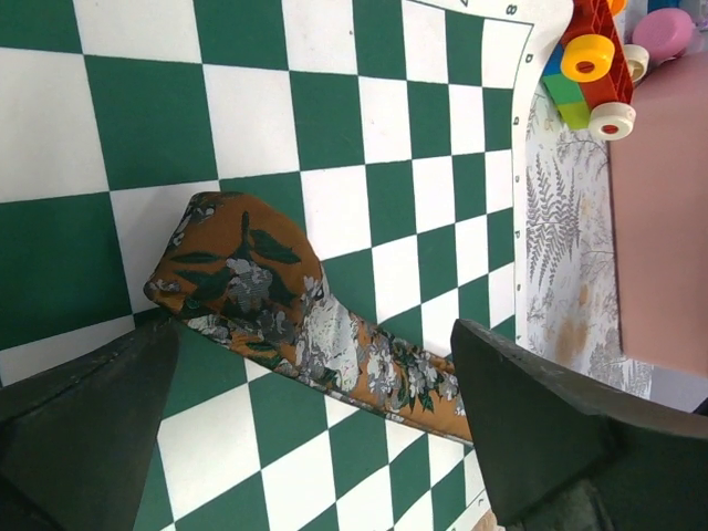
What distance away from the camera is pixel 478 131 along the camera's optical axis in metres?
0.283

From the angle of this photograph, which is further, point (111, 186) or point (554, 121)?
point (554, 121)

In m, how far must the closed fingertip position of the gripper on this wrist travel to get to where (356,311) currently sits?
0.068

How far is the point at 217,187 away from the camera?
158 mm

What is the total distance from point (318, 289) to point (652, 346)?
1.680 feet

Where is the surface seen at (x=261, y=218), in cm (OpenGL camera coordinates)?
(-2.5, 1.3, -12.9)

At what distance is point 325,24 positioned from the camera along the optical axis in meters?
0.189

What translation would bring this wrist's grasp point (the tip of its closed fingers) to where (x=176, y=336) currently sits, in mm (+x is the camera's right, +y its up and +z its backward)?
(-42, -2, 2)

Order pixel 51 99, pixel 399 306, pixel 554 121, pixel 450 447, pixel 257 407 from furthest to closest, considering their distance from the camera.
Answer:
pixel 554 121, pixel 450 447, pixel 399 306, pixel 257 407, pixel 51 99

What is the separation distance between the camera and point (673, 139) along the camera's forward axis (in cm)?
42.5

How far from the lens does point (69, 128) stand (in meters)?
0.123

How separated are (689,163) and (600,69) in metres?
0.190

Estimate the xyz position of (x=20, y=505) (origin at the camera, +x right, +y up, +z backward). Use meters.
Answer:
(-0.052, -0.037, -0.069)

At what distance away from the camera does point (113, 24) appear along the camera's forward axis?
129 mm

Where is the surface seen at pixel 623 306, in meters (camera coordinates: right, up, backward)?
(0.288, -0.045, -0.532)

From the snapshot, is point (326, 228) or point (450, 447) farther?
point (450, 447)

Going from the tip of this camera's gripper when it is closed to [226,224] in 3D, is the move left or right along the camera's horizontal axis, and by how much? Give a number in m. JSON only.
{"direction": "left", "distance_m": 0.020}

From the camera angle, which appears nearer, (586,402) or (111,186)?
(586,402)

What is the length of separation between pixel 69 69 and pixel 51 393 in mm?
88

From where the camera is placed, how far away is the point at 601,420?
0.246 feet

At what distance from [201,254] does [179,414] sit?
0.066 m

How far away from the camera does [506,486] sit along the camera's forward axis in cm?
10.8

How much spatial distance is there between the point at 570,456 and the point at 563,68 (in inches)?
11.20

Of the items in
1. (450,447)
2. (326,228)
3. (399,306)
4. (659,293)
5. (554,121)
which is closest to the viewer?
(326,228)

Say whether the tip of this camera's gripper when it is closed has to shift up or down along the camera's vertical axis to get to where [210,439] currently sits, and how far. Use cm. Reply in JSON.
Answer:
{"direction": "down", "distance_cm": 4.1}

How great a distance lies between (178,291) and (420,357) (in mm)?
147

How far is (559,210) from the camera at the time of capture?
389 mm
